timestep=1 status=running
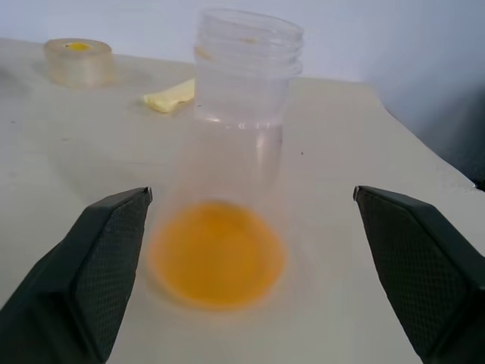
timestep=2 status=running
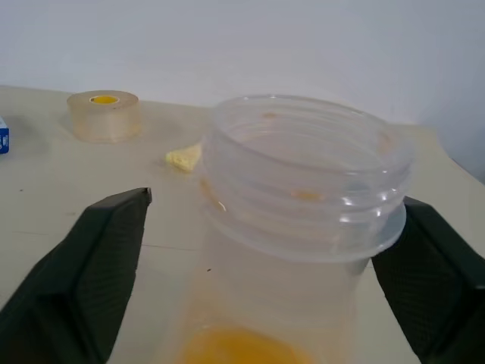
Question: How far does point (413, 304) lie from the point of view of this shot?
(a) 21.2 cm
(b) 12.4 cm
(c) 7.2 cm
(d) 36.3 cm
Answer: c

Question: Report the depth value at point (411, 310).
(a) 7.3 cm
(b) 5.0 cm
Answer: a

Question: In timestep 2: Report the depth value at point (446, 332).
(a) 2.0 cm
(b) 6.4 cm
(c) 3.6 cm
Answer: b

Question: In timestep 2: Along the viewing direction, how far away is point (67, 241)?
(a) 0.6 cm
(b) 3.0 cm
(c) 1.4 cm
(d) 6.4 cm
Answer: d

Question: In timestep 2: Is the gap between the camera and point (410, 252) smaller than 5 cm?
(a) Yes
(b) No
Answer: b

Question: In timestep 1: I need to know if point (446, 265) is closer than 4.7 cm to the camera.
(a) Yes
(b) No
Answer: b

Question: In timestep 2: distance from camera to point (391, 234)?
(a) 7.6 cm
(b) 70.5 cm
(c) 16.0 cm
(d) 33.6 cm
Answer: a

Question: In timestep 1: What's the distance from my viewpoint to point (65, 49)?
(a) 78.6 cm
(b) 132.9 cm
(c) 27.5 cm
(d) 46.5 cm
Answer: d

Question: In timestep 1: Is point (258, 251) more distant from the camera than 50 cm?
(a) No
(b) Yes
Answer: a

